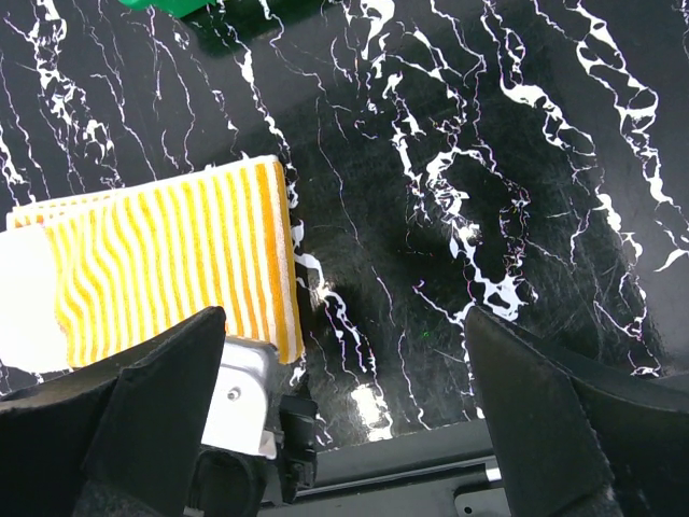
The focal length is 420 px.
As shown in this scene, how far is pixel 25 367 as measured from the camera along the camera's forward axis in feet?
1.532

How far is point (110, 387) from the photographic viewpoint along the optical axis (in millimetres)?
81

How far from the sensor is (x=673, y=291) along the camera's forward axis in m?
0.298

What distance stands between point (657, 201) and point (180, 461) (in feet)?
1.105

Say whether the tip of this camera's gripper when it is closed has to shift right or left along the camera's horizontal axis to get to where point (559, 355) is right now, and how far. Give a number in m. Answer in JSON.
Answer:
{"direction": "right", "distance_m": 0.051}

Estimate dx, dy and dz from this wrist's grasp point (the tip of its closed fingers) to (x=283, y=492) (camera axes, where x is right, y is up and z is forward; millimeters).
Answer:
(-38, -122, 109)

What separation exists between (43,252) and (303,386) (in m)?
0.310

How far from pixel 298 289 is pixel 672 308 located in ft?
0.956

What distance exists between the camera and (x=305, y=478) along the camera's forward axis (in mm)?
270

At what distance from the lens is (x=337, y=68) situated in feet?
1.171

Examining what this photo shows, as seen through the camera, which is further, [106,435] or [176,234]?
[176,234]

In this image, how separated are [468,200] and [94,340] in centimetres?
39.8

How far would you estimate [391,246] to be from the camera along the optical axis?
14.03 inches

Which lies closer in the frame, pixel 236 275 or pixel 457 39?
pixel 457 39

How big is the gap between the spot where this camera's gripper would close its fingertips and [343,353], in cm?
23.7

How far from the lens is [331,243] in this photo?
0.372 metres

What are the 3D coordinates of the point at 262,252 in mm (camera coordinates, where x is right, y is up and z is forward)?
(-75, 9, 364)

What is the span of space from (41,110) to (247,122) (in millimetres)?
259

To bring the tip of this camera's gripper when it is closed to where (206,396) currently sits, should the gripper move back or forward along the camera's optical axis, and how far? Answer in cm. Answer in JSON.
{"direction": "back", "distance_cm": 1.8}

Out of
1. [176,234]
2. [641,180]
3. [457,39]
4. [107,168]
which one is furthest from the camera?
[107,168]

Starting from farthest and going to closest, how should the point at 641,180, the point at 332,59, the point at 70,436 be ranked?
the point at 332,59 > the point at 641,180 > the point at 70,436

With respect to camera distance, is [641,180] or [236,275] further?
[236,275]

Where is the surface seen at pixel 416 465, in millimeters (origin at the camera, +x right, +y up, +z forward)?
(60, -180, 372)

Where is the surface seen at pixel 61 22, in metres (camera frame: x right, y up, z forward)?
(-0.303, 0.254, 0.440)

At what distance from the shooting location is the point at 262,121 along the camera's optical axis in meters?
0.382

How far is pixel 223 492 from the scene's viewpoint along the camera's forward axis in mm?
219

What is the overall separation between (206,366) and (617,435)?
0.109m
